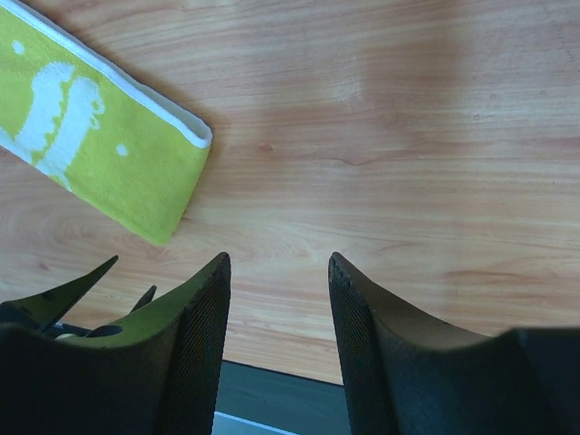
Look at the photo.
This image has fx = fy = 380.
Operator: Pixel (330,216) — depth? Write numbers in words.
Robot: twenty-six centimetres
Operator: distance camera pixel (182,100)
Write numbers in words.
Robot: twenty-five centimetres
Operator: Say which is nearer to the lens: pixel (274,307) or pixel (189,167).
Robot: pixel (189,167)
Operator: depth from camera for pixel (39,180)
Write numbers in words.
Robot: thirty-six centimetres
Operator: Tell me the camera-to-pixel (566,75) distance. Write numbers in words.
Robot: seventeen centimetres
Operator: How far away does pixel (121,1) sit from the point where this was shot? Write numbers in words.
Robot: twenty-two centimetres
